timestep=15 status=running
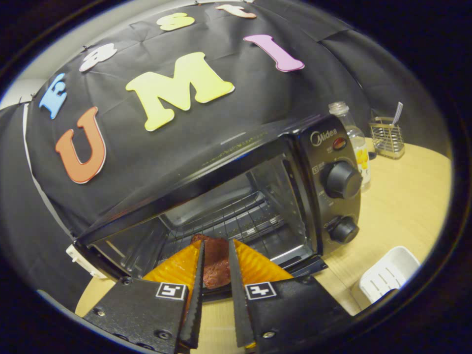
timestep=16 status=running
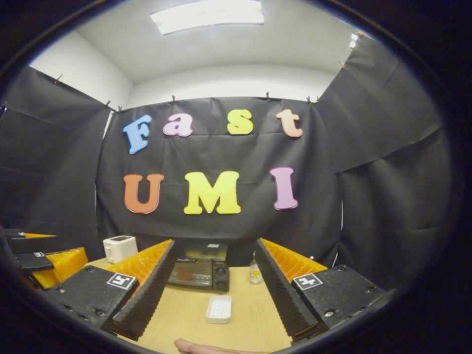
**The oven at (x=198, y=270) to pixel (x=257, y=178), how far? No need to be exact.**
714 mm

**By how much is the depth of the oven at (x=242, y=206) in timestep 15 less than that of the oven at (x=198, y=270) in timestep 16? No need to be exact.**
138 mm

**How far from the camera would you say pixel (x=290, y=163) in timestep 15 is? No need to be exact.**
133 mm

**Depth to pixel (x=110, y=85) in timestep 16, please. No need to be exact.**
1273 mm

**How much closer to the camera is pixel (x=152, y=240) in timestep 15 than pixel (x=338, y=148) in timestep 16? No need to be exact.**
730 mm

